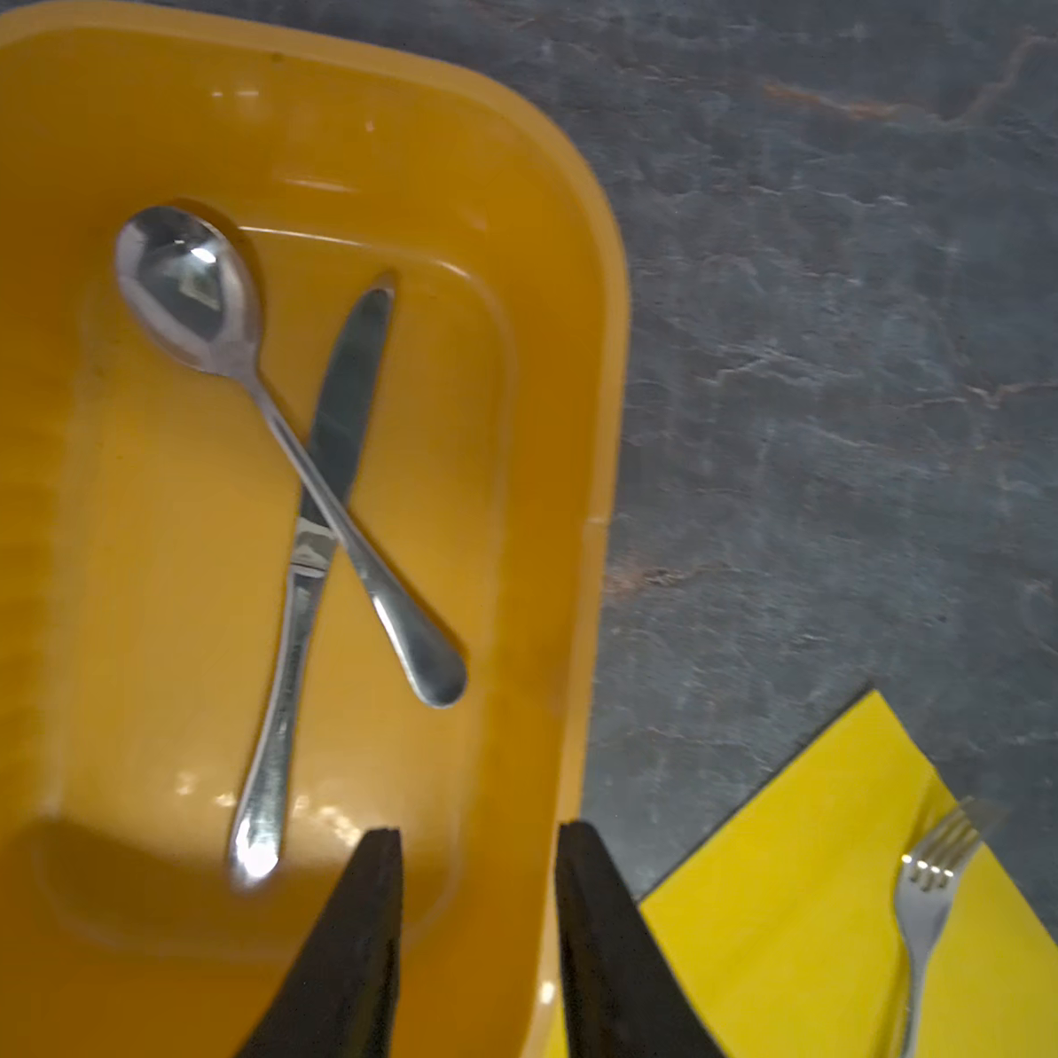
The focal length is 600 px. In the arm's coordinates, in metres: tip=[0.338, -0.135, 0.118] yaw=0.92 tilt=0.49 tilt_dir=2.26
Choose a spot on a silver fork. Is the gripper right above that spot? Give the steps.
Silver fork: pixel (932, 870)
Spot straight below the gripper: (423, 690)
Gap right in the picture ≈ 0.185 m
Gap up in the picture ≈ -0.068 m
Picture right, in the arm's axes = (cos(yaw), sin(yaw)) = (cos(0.92), sin(0.92)) = (0.606, 0.796)
Picture up, in the arm's axes = (-sin(yaw), cos(yaw)) = (-0.796, 0.606)
Move = gap right × picture right + gap up × picture up = 0.185 × (0.606, 0.796) + (-0.068) × (-0.796, 0.606) = (0.166, 0.106) m
Target = tip + move = (0.338, -0.135) + (0.166, 0.106) = (0.504, -0.029) m
Length of the move = √(0.166² + 0.106²) = 0.197 m
Lined up (within 0.02 m)? 0.197 ≥ 0.02, so no
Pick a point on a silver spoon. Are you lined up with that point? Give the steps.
Silver spoon: pixel (182, 271)
Spot straight below the gripper: (423, 690)
Gap right in the picture ≈ -0.070 m
Gap up in the picture ≈ 0.118 m
Picture right, in the arm's axes = (cos(yaw), sin(yaw)) = (cos(0.92), sin(0.92)) = (0.606, 0.796)
Picture up, in the arm's axes = (-sin(yaw), cos(yaw)) = (-0.796, 0.606)
Move = gap right × picture right + gap up × picture up = -0.070 × (0.606, 0.796) + 0.118 × (-0.796, 0.606) = (-0.136, 0.016) m
Target = tip + move = (0.338, -0.135) + (-0.136, 0.016) = (0.202, -0.119) m
Length of the move = √((-0.136)² + 0.016²) = 0.137 m
Lined up (within 0.02 m)? 0.137 ≥ 0.02, so no
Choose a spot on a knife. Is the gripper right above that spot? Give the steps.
Knife: pixel (347, 389)
Spot straight below the gripper: (423, 690)
Gap right in the picture ≈ -0.025 m
Gap up in the picture ≈ 0.092 m
Picture right, in the arm's axes = (cos(yaw), sin(yaw)) = (cos(0.92), sin(0.92)) = (0.606, 0.796)
Picture up, in the arm's axes = (-sin(yaw), cos(yaw)) = (-0.796, 0.606)
Move = gap right × picture right + gap up × picture up = -0.025 × (0.606, 0.796) + 0.092 × (-0.796, 0.606) = (-0.088, 0.036) m
Target = tip + move = (0.338, -0.135) + (-0.088, 0.036) = (0.250, -0.099) m
Length of the move = √((-0.088)² + 0.036²) = 0.095 m
Lined up (within 0.02 m)? 0.095 ≥ 0.02, so no
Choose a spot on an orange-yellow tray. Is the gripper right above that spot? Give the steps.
Orange-yellow tray: pixel (58, 512)
Spot straight below the gripper: (423, 690)
Gap right in the picture ≈ -0.112 m
Gap up in the picture ≈ 0.055 m
Picture right, in the arm's axes = (cos(yaw), sin(yaw)) = (cos(0.92), sin(0.92)) = (0.606, 0.796)
Picture up, in the arm's axes = (-sin(yaw), cos(yaw)) = (-0.796, 0.606)
Move = gap right × picture right + gap up × picture up = -0.112 × (0.606, 0.796) + 0.055 × (-0.796, 0.606) = (-0.112, -0.056) m
Target = tip + move = (0.338, -0.135) + (-0.112, -0.056) = (0.226, -0.191) m
Length of the move = √((-0.112)² + (-0.056)²) = 0.125 m
Lined up (within 0.02 m)? 0.125 ≥ 0.02, so no
